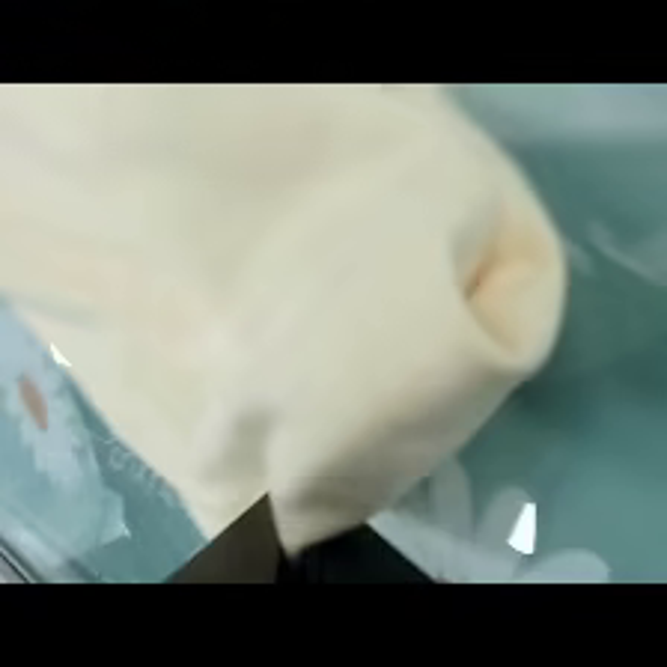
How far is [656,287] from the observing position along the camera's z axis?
0.407ft

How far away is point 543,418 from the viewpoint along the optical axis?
154 mm

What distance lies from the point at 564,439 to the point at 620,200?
5.3cm

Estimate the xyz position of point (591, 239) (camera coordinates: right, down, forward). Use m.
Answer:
(0.057, -0.025, 0.130)

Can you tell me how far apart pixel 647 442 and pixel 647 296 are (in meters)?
0.030

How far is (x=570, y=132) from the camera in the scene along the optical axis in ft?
0.414

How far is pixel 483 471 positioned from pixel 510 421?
0.017m

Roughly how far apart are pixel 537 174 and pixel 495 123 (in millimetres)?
14

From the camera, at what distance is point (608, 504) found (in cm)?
14.9

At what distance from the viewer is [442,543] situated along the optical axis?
0.193 metres

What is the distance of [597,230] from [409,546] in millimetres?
111

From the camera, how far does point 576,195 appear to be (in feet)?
0.426

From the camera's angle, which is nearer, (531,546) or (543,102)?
(543,102)

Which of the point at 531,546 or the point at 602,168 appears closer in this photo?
the point at 602,168

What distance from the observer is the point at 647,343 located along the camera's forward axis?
0.129 meters

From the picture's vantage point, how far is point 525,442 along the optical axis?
0.522 ft

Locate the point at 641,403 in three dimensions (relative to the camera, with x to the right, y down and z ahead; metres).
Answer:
(0.069, 0.006, 0.134)

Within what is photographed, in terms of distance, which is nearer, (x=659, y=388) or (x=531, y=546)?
(x=659, y=388)

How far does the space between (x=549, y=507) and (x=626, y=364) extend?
43 mm

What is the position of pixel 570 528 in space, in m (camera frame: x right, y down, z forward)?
(0.065, 0.036, 0.159)

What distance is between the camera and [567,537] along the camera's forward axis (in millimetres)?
160
